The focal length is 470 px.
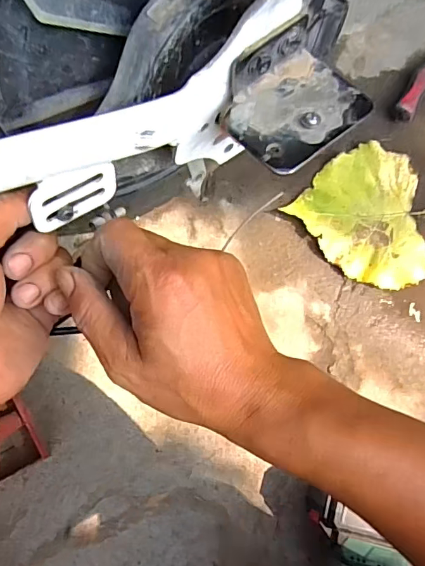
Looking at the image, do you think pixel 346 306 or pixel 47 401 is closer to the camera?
pixel 47 401

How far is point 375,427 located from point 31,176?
0.205 metres

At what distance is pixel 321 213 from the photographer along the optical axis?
0.630m

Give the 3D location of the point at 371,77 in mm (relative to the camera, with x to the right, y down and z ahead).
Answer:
(221, -283, 700)

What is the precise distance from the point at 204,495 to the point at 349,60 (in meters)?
0.619

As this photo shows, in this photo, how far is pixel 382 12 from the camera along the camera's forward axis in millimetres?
727

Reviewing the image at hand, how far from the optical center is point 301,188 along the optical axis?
2.117 feet

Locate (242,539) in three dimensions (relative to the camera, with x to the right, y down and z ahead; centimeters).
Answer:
(3.5, 30.1, 51.4)

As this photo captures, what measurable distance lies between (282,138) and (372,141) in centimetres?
45.2

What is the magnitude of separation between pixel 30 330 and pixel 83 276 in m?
0.055

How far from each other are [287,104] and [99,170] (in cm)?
10.6

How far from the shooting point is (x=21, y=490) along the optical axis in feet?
1.664

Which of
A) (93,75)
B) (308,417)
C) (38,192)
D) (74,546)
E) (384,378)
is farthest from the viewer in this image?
(384,378)

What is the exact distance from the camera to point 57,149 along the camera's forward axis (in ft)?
0.751

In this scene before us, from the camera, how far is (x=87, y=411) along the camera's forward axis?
0.539 m

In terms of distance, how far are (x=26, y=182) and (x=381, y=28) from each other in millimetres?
665

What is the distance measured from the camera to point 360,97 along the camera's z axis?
0.259m

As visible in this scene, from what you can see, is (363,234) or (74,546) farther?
(363,234)

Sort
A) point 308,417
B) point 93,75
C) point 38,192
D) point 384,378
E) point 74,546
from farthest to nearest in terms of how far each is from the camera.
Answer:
1. point 384,378
2. point 74,546
3. point 93,75
4. point 38,192
5. point 308,417

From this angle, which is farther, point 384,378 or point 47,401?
point 384,378

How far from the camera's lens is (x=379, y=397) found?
58.0 centimetres

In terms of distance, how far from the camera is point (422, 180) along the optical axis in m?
0.666

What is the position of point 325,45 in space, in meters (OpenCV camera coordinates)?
(0.077, -0.159, 0.342)
